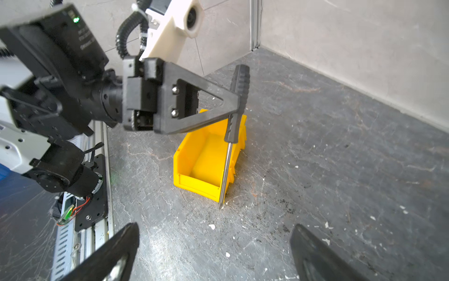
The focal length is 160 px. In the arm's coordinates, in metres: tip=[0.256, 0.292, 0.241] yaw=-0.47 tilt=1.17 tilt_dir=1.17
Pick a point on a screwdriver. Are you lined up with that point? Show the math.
Screwdriver: pixel (240, 78)
Going straight down, the gripper lands at: (235, 263)
Error right in the image ≈ 0.031 m
Error up in the image ≈ 0.114 m
Image right, in the arm's axes = (cos(yaw), sin(yaw)) = (cos(-0.47), sin(-0.47)) = (0.892, -0.453)
Image up, in the arm's axes = (-sin(yaw), cos(yaw)) = (0.453, 0.892)
Move = error right × image right + error up × image up = 0.031 × (0.892, -0.453) + 0.114 × (0.453, 0.892) = (0.079, 0.088) m
New position = tip + move = (0.256, 0.292) + (0.079, 0.088) = (0.335, 0.380) m
Length of the move = √(0.079² + 0.088²) = 0.118 m
Lined up (within 0.02 m)? 0.118 ≥ 0.02, so no
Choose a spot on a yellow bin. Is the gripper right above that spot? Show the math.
Yellow bin: pixel (200, 155)
Going straight down, the gripper lands at: (235, 263)
Error right in the image ≈ -0.072 m
Error up in the image ≈ 0.218 m
Image right, in the arm's axes = (cos(yaw), sin(yaw)) = (cos(-0.47), sin(-0.47)) = (0.892, -0.453)
Image up, in the arm's axes = (-sin(yaw), cos(yaw)) = (0.453, 0.892)
Move = error right × image right + error up × image up = -0.072 × (0.892, -0.453) + 0.218 × (0.453, 0.892) = (0.035, 0.227) m
New position = tip + move = (0.256, 0.292) + (0.035, 0.227) = (0.291, 0.519) m
Length of the move = √(0.035² + 0.227²) = 0.230 m
Lined up (within 0.02 m)? 0.230 ≥ 0.02, so no
